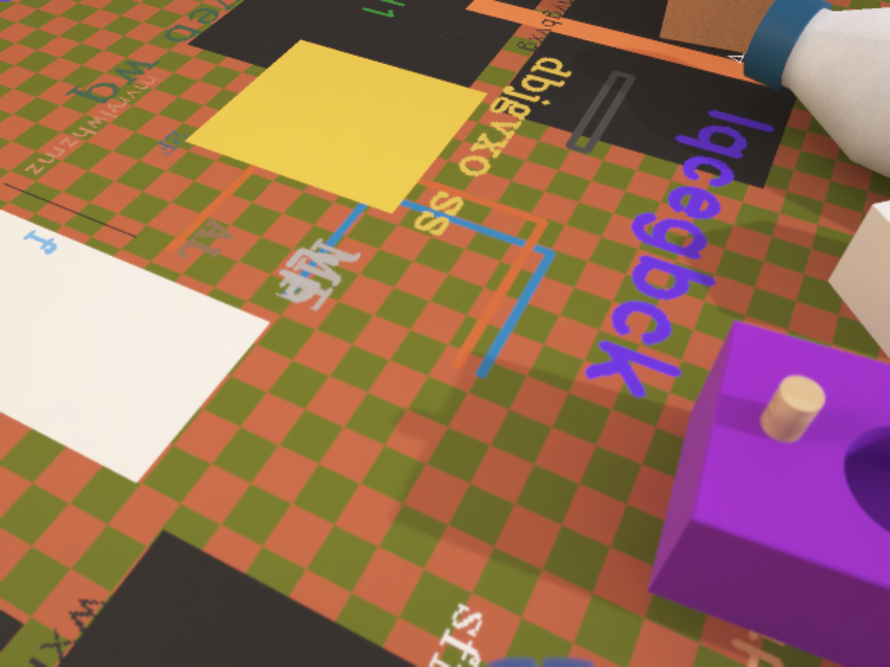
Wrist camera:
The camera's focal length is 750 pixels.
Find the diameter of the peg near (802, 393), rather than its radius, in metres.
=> 0.008 m
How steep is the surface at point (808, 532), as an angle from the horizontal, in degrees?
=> 0°
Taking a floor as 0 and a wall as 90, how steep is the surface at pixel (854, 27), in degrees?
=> 33°
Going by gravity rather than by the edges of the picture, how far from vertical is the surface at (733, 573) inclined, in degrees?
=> 0°
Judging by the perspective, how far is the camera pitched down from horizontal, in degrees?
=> 52°
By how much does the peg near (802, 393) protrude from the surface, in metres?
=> 0.011 m
